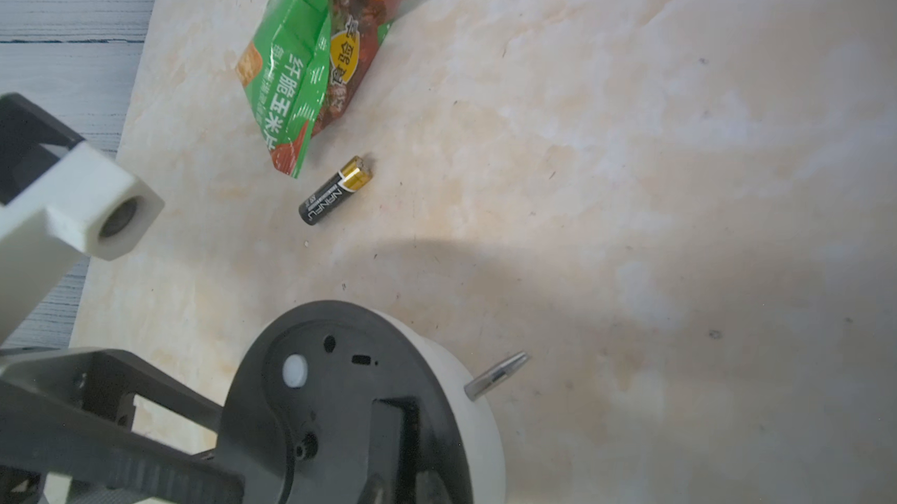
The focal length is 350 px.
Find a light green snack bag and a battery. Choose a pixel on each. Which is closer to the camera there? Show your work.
Light green snack bag: pixel (323, 53), depth ≈ 17.2 cm
Battery: pixel (335, 191), depth ≈ 19.8 cm
Depths: 17.2 < 19.8
Closer to the camera: light green snack bag
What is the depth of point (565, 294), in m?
0.131
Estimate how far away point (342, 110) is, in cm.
21.3
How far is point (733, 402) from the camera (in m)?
0.101
